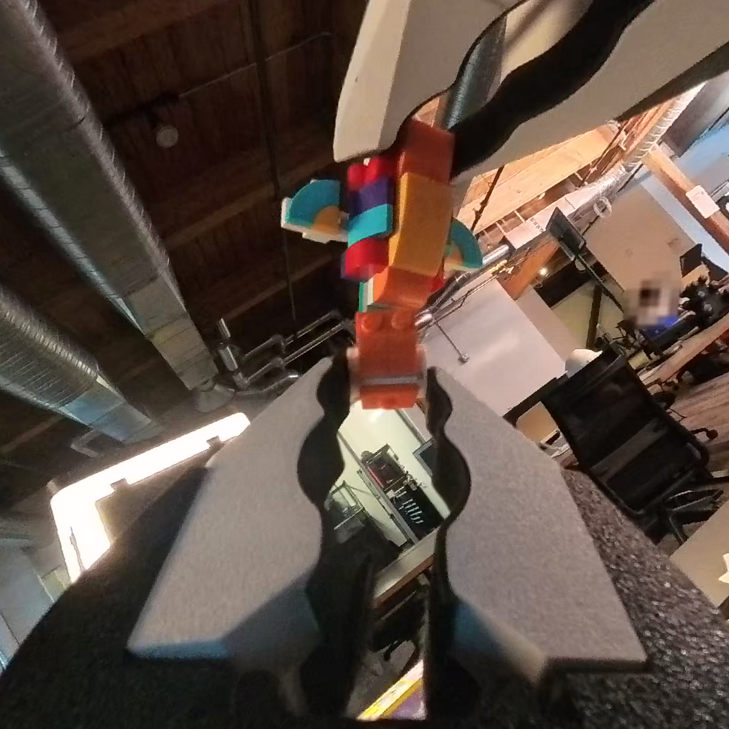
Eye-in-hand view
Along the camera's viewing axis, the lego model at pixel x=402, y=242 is 0.145m out.
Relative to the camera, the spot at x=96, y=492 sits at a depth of 0.452m.
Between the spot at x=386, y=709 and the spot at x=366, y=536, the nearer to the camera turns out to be the spot at x=386, y=709.
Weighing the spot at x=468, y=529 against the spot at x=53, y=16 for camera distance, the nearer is the spot at x=468, y=529.
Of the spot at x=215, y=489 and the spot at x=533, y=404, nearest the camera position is the spot at x=215, y=489.
